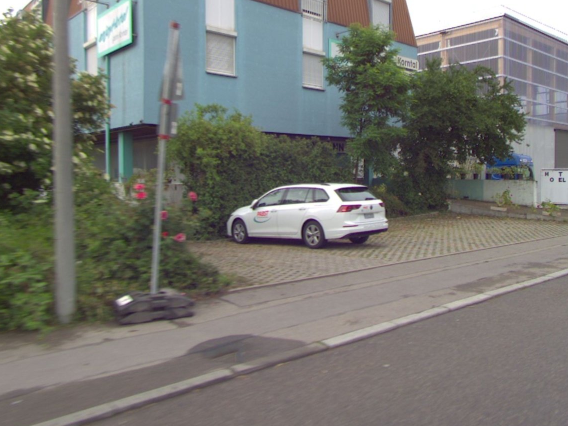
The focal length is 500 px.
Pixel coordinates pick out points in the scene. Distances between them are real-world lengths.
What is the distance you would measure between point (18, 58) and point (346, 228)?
23.5 feet

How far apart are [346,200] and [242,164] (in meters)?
4.66

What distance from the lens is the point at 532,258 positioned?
377 inches

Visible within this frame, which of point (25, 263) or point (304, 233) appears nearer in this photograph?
point (25, 263)

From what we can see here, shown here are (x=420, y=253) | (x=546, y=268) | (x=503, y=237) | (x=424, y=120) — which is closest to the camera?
(x=546, y=268)

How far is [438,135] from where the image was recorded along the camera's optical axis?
20.5m

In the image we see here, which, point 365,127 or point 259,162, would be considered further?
point 365,127

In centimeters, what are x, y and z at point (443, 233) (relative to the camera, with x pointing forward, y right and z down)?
(1377, 439, 52)

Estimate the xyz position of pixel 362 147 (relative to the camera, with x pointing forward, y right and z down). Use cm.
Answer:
(1731, 274, -220)

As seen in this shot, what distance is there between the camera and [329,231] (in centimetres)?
1081

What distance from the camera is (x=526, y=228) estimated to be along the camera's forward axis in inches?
583

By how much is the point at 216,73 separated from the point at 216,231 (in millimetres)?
6385

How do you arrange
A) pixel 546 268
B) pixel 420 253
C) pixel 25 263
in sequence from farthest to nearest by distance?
pixel 420 253 > pixel 546 268 > pixel 25 263

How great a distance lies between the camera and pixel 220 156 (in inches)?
557

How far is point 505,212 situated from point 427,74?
6131 millimetres

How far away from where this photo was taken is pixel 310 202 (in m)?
11.3

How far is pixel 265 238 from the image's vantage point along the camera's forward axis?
13.7 meters

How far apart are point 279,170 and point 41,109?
25.4 ft

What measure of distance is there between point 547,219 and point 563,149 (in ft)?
84.0

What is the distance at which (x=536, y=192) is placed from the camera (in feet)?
70.2

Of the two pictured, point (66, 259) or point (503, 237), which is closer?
point (66, 259)

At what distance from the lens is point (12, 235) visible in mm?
6085

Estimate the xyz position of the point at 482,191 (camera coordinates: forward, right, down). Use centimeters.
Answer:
(2322, 926, -99)
